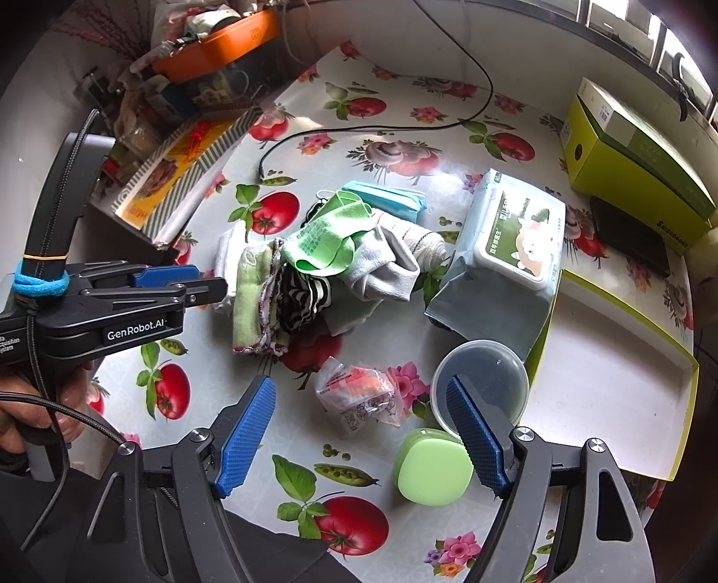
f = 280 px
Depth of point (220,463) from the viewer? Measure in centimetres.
6.5 centimetres, roughly.
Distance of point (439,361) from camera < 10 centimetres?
No.
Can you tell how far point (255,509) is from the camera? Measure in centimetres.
I'd estimate 20.4 centimetres.
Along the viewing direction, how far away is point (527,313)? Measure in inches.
I'd estimate 7.2 inches.
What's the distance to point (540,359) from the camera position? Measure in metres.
The camera is 0.182 metres from point (540,359).
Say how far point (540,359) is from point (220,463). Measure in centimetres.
Around 22.0 centimetres, point to point.
